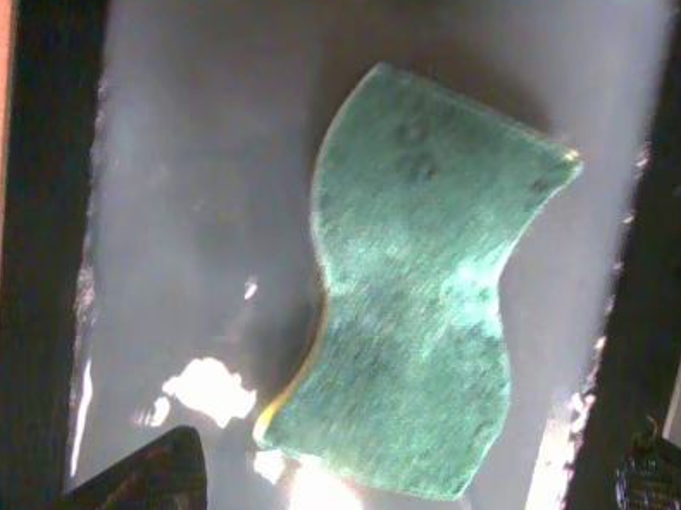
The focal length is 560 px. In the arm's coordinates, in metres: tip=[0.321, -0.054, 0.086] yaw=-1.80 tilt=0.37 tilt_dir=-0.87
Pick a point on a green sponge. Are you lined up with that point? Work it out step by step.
Green sponge: at (438, 176)
Spot straight below the gripper: (356, 337)
Offset right in the picture: about 0.022 m
Offset up in the picture: about 0.047 m
Picture right, in the arm's axes = (cos(yaw), sin(yaw)) = (cos(-1.80), sin(-1.80)) = (-0.227, -0.974)
Picture up, in the arm's axes = (-sin(yaw), cos(yaw)) = (0.974, -0.227)
Move = offset right * picture right + offset up * picture up = 0.022 * (-0.227, -0.974) + 0.047 * (0.974, -0.227) = (0.041, -0.032) m
New position = tip + move = (0.321, -0.054) + (0.041, -0.032) = (0.362, -0.086) m
Distance to move = sqrt(0.041^2 + (-0.032)^2) = 0.052 m
Lined up (within 0.02 m)? 0.052 >= 0.02, so no
